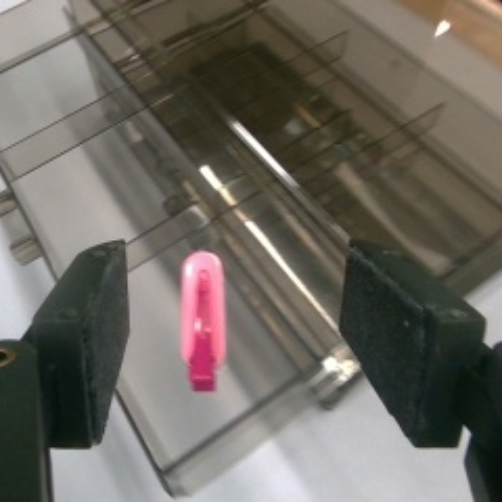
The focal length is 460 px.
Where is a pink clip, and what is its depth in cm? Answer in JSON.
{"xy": [201, 266], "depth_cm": 17.0}
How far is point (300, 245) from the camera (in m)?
0.252
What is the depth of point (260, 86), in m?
0.303
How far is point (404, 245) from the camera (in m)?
0.246
